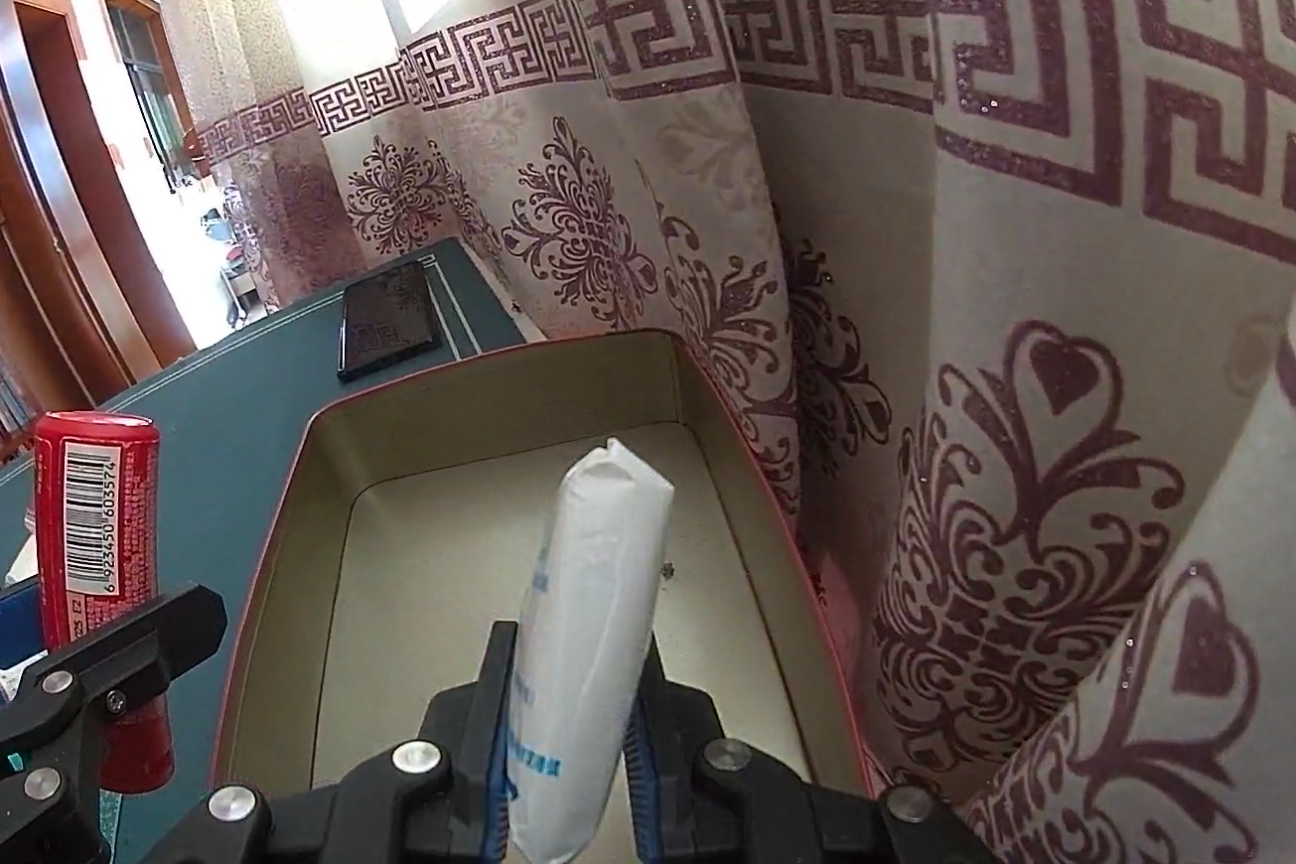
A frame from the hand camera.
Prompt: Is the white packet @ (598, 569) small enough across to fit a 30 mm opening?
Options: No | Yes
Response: Yes

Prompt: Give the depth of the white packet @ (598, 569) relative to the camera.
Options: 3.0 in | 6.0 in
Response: 3.0 in

